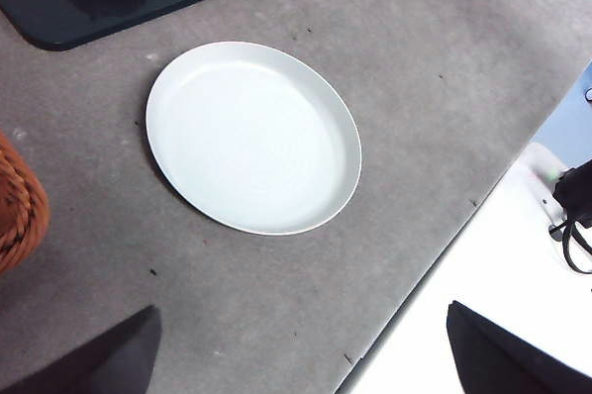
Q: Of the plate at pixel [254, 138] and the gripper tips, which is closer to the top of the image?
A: The plate at pixel [254, 138].
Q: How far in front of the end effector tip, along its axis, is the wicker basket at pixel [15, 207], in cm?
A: 12.5 cm.
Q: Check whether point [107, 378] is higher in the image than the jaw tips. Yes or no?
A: No.
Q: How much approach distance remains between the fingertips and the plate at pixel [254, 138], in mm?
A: 283 mm.
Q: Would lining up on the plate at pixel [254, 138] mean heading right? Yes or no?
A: No.
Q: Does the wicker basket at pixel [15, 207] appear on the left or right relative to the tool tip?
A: Left.
